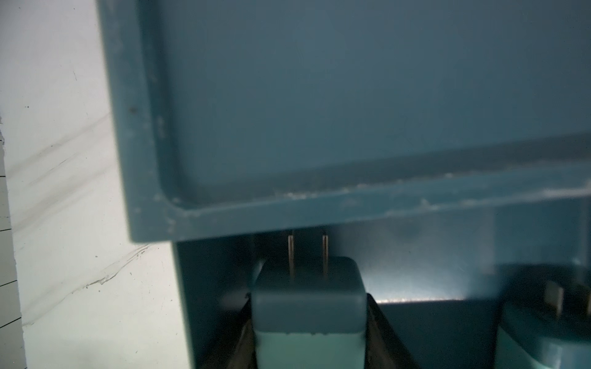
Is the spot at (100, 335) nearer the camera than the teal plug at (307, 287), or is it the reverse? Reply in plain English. In this photo, of the spot at (100, 335) and the teal plug at (307, 287), the one closer to the camera is the teal plug at (307, 287).
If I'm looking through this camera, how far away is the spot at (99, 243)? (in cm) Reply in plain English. Seen from the camera, the spot at (99, 243) lies at a depth of 29.0 cm.
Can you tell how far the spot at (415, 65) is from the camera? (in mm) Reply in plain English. The camera is separated from the spot at (415, 65) by 39 mm.
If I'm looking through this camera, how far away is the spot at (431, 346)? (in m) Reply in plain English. Looking through the camera, the spot at (431, 346) is about 0.119 m away.
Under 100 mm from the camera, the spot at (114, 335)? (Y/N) N
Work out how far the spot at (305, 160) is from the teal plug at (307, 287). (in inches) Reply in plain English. As the crow flies, the spot at (305, 160) to the teal plug at (307, 287) is 1.8 in.
